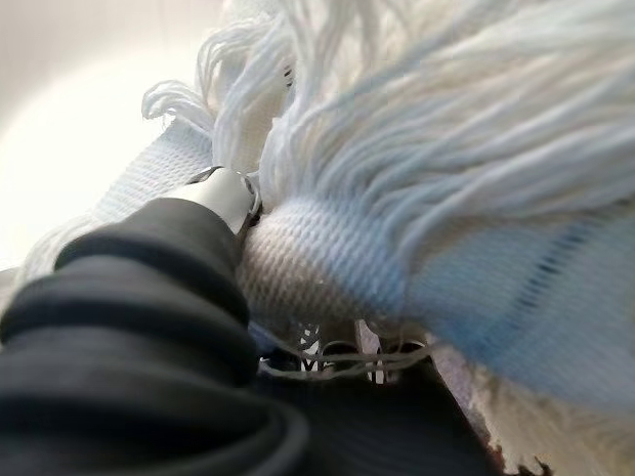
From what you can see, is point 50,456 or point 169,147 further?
point 169,147

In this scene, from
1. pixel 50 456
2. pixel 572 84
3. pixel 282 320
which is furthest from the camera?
pixel 282 320

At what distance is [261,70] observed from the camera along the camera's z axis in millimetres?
88

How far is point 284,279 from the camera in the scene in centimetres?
8.3

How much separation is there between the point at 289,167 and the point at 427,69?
0.125 feet

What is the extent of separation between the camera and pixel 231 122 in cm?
9.6

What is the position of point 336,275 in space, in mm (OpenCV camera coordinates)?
(4, 9, 78)

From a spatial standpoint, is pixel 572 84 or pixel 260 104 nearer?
pixel 572 84

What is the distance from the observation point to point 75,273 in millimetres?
46

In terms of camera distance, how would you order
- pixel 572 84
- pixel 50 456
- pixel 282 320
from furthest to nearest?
pixel 282 320, pixel 572 84, pixel 50 456

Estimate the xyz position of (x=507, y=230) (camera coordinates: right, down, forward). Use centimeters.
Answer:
(3.6, -0.2, 6.3)

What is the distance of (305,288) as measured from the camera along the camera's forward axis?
0.270 ft

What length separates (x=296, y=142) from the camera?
8.0cm

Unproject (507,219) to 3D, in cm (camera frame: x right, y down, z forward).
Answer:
(3.5, -0.4, 6.2)

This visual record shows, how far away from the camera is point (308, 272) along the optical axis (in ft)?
0.26

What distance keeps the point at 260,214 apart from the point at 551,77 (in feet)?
0.23

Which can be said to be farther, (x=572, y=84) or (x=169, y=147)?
(x=169, y=147)

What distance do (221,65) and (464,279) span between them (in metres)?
0.09

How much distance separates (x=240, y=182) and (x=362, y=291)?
1.76 inches

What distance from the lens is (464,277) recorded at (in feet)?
0.22

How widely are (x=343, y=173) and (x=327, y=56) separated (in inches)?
1.11

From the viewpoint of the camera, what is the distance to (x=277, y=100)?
0.297 feet
